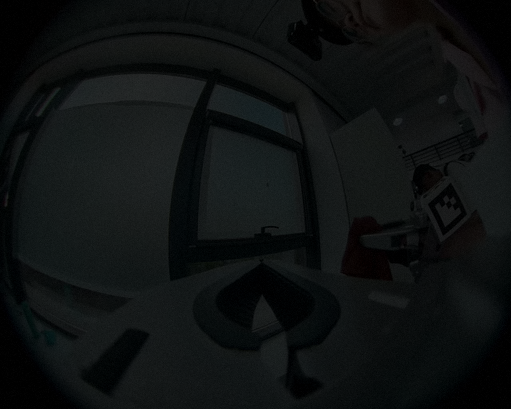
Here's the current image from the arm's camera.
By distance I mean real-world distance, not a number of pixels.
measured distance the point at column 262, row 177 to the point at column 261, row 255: 0.541 m
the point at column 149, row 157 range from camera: 0.519 m
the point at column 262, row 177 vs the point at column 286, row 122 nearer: the point at column 262, row 177
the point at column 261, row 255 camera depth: 0.667 m
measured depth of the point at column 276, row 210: 0.872 m
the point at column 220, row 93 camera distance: 0.872 m
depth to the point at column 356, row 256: 0.171 m
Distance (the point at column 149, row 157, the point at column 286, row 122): 1.402 m
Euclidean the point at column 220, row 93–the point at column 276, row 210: 1.183 m
